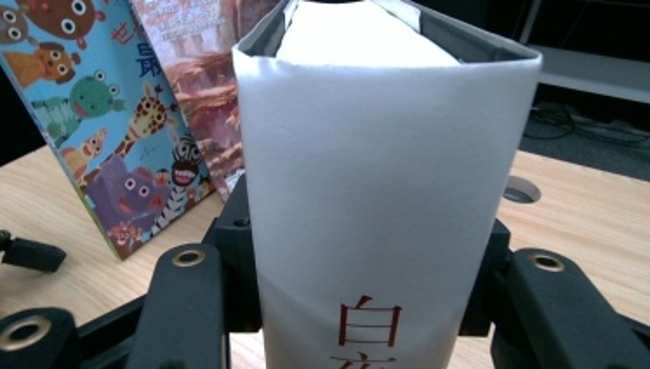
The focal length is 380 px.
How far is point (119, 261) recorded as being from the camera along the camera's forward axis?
335 mm

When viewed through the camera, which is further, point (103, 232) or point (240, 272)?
point (103, 232)

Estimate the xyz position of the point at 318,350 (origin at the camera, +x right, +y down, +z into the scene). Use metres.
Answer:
(-0.001, 0.032, 0.074)

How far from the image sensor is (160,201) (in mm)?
355

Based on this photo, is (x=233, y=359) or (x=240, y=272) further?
(x=233, y=359)

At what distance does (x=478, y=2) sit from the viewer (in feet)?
4.63

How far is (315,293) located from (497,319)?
39mm

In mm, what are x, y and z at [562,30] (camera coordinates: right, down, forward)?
(1019, -661, 1642)

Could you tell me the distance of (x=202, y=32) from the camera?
303 mm

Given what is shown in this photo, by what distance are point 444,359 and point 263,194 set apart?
2.13 inches

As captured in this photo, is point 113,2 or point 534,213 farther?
point 534,213

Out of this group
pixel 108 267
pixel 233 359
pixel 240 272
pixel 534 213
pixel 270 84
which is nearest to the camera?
pixel 270 84

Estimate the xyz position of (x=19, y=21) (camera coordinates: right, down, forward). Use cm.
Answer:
(-19.7, -10.5, 23.6)

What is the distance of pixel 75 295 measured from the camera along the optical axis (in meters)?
0.31

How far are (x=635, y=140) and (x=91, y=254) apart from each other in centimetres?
218.5

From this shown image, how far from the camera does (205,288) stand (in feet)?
0.21

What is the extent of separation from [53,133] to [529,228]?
1.381 feet

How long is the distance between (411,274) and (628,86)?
1.91 m

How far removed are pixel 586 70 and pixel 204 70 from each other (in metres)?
1.74

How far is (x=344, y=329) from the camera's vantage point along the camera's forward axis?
70mm

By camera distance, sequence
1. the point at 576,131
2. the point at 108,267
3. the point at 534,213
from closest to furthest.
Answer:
the point at 108,267
the point at 534,213
the point at 576,131

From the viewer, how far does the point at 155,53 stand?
0.922 feet

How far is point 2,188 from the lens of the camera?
1.368 ft
